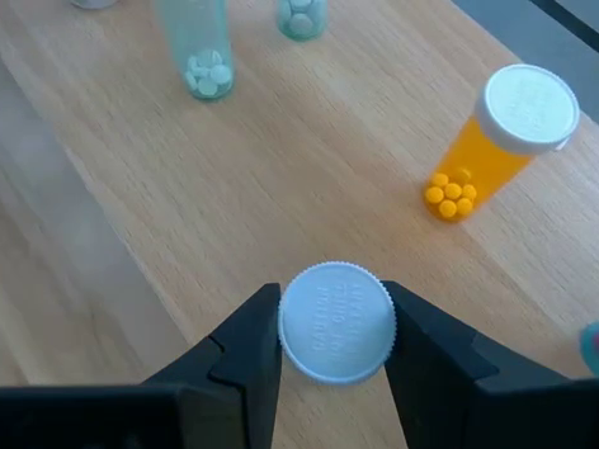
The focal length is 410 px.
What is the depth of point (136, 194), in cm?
16.5
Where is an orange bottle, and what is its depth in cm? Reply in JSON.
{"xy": [499, 137], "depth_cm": 11.1}
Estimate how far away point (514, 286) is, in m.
0.159
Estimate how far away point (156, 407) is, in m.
0.034
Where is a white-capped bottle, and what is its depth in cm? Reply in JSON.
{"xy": [336, 321], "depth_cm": 8.9}
